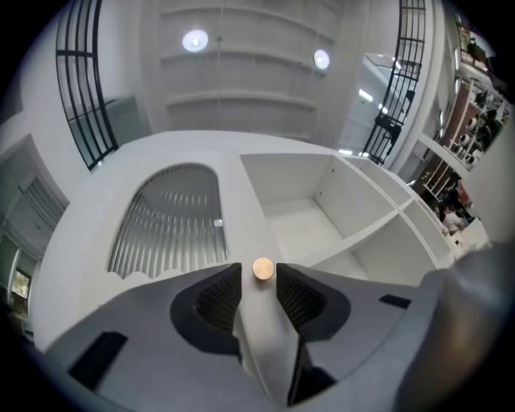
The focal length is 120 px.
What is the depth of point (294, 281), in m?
0.06
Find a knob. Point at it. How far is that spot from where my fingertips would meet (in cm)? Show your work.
Where the fingertips would meet: at (267, 260), depth: about 11.0 cm
Knob: at (263, 269), depth: about 8.7 cm
Ahead = object depth - fingertip depth = 8.7 - 11.0 = -2.3 cm
Right of the fingertips: about -0.4 cm
Down from the fingertips: about -0.3 cm
Distance = sqrt(ahead^2 + right^2 + down^2) = sqrt((-2.3)^2 + (-0.4)^2 + (-0.3)^2) = 2.4 cm
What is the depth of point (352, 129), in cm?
372.5
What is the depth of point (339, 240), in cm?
43.2
